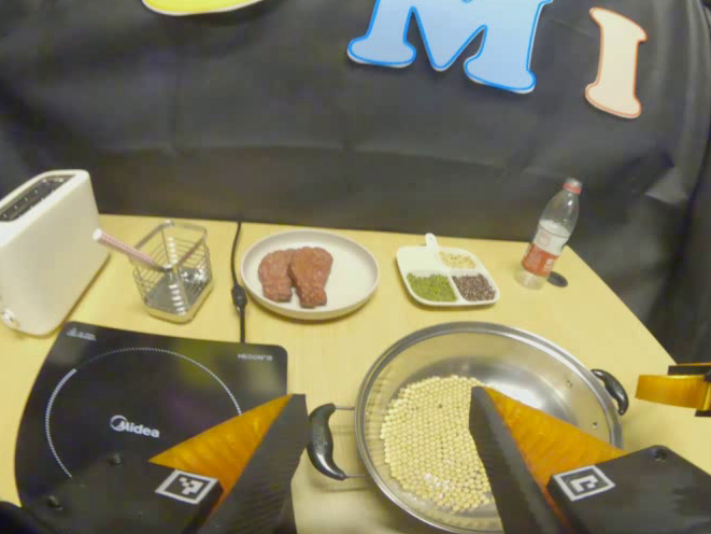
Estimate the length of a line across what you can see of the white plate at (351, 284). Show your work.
Actual size ≈ 22.0 cm
Edges: (240, 274), (379, 274)
Size in pixels = 379 − 240 = 139 px
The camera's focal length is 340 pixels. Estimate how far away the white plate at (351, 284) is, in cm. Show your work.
Depth = focal length × actual size / size in pixels = 340 × 22.0 / 139 = 53.8 cm
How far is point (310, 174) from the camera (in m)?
0.611
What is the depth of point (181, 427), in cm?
22.4
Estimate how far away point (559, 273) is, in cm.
67.4
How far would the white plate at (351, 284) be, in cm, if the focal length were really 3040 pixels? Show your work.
Depth = focal length × actual size / size in pixels = 3040 × 22.0 / 139 = 481.2 cm
